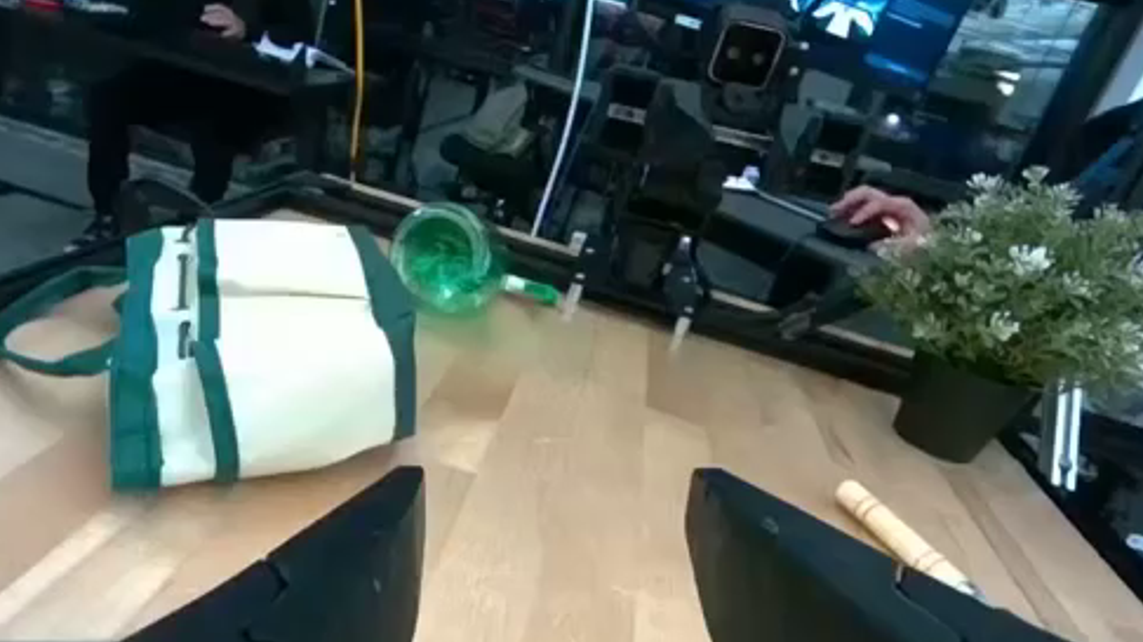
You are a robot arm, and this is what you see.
On which side should I place a label so it sits over the wooden handle, right or left?
Options: left | right
-> right
Does a rightward nudge carry the wooden handle away from the centre or toward the centre of the image?
Options: away from the centre | toward the centre
-> away from the centre
Which side edge, right or left, would the bag at pixel (x=259, y=356) leave the frame through if it took the longest horizontal path out?
Options: left | right
-> right
